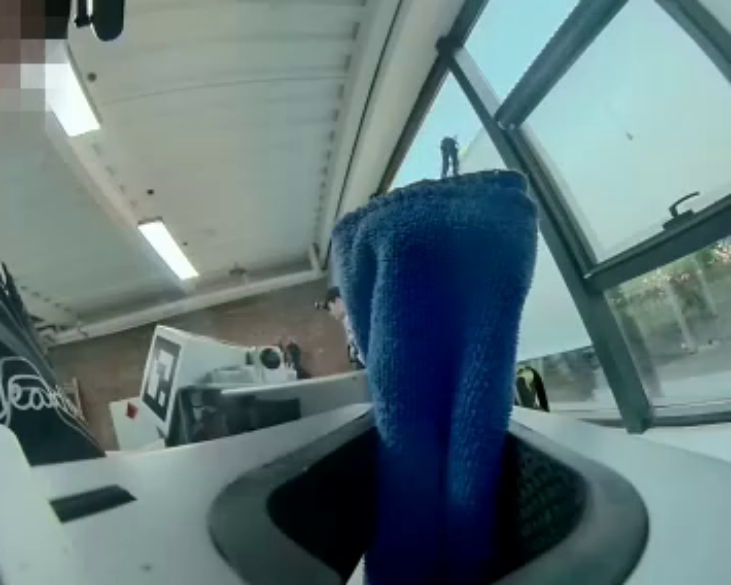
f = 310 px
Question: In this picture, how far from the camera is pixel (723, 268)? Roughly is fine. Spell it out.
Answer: five hundred ninety-five millimetres

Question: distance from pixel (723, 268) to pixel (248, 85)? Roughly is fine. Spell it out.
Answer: two thousand five hundred thirty-six millimetres

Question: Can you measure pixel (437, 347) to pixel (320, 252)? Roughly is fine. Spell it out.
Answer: four thousand two hundred thirty millimetres

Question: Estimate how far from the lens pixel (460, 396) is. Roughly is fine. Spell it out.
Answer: eighty millimetres

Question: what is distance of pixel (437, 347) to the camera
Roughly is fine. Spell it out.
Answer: eighty-two millimetres

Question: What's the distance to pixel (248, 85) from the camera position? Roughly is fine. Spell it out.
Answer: one thousand seven hundred six millimetres

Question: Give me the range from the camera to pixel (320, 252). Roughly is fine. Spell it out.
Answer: four thousand two hundred twenty-seven millimetres

